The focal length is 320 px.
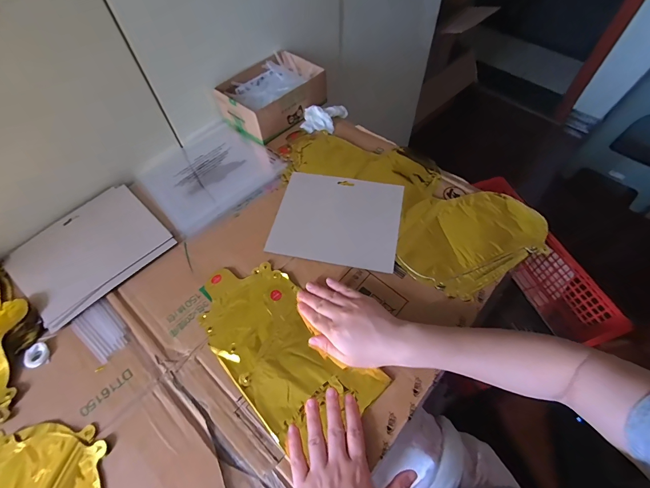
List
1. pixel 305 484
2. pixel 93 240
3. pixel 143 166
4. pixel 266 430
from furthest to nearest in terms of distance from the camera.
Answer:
pixel 143 166 → pixel 93 240 → pixel 266 430 → pixel 305 484

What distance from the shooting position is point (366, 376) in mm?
398

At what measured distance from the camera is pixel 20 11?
496mm

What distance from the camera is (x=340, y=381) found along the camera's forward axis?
1.306 feet

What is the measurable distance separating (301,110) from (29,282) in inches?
20.88

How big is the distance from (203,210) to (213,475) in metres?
0.37

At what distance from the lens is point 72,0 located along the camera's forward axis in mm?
530

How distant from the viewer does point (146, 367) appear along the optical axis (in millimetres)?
406

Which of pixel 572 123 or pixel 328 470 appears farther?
pixel 572 123

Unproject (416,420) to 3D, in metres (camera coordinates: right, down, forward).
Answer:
(0.143, 0.275, 0.504)

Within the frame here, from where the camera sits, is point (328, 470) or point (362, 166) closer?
point (328, 470)

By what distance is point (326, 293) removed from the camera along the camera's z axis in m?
0.43

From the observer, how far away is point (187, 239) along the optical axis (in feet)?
1.67

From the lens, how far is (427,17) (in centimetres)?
111.7

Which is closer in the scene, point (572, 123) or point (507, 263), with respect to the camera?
point (507, 263)

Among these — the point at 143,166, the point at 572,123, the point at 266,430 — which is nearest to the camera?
the point at 266,430

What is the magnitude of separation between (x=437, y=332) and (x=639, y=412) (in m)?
0.17

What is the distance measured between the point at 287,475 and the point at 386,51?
1462 millimetres

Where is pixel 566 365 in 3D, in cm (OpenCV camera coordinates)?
(26.3, 13.2, 35.3)

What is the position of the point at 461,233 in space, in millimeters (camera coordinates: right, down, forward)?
(210, -16, 497)

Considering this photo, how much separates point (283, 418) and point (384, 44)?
141.4 centimetres

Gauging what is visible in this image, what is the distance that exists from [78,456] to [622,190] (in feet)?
7.56

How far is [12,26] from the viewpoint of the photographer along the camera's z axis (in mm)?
495
